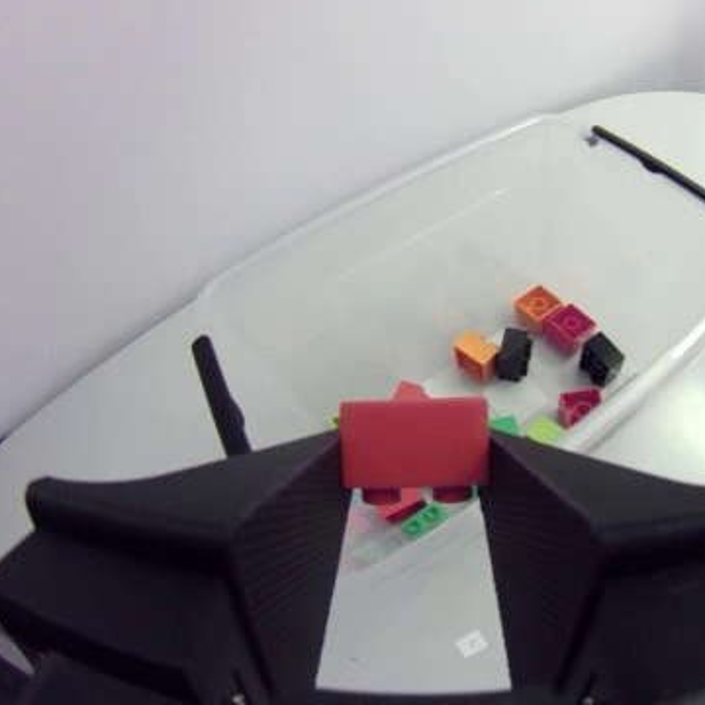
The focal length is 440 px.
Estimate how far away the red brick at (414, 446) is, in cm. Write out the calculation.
Physical size ≈ 2.1 cm
Edge pixels: (413, 396), (415, 488)
Size in the image = sqrt((415 - 413)^2 + (488 - 396)^2) = 92 px
Distance from the camera = focal length * physical size / size in the image = 440 * 2.1 / 92 = 10.0 cm
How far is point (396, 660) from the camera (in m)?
0.244
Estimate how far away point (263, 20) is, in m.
0.346
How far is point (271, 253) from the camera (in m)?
0.242
